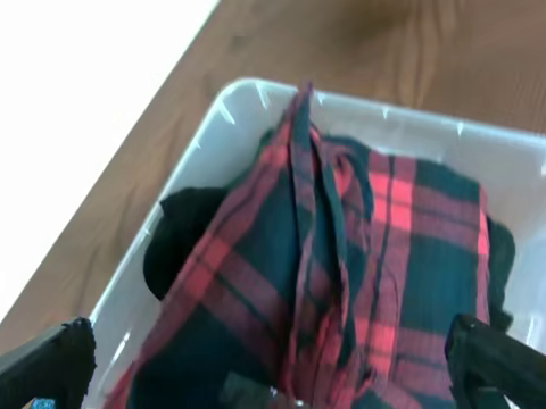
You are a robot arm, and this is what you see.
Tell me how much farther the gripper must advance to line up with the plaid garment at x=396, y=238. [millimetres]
around 110 millimeters
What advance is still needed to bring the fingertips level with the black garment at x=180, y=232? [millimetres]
around 156 millimeters
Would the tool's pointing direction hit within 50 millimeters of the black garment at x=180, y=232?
no
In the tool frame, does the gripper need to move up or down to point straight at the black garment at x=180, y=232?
down
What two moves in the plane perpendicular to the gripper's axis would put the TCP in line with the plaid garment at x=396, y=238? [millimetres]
right 78 millimeters / down 37 millimeters
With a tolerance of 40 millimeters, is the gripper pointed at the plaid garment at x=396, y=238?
no
